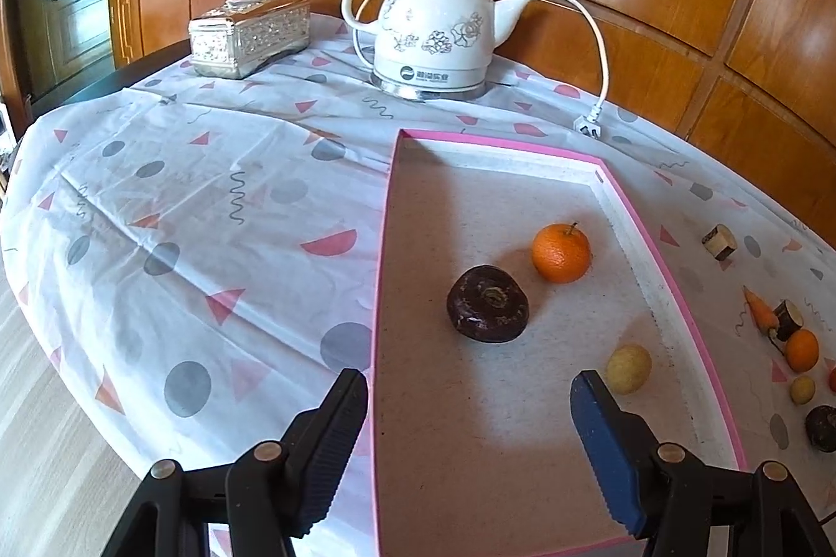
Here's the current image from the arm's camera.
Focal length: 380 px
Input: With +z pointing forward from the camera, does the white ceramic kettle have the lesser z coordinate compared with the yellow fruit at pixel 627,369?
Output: no
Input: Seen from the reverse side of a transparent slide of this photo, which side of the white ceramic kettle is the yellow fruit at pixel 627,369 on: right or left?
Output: left
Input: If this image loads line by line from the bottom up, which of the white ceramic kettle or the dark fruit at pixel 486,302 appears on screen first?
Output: the dark fruit
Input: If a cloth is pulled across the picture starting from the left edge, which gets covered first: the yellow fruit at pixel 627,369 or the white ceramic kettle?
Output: the white ceramic kettle
